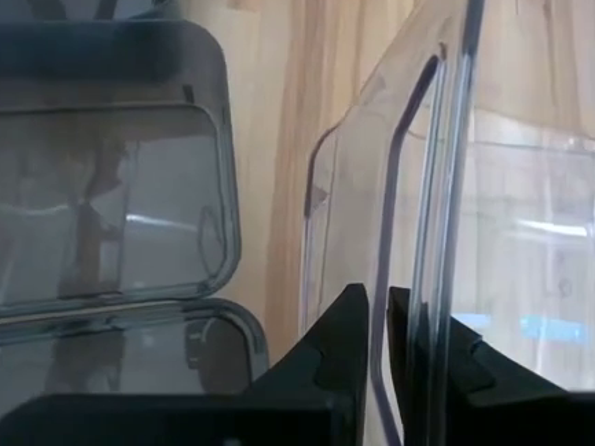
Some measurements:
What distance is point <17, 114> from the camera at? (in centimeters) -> Somewhere near 29.0 cm.
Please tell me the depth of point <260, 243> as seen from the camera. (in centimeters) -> About 29.2 cm.
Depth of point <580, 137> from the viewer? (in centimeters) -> The camera is 33.4 cm from point <580, 137>.
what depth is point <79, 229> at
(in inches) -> Point <79, 229> sits about 11.1 in away.
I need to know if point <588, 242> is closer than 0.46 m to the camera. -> yes
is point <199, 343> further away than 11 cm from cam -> yes
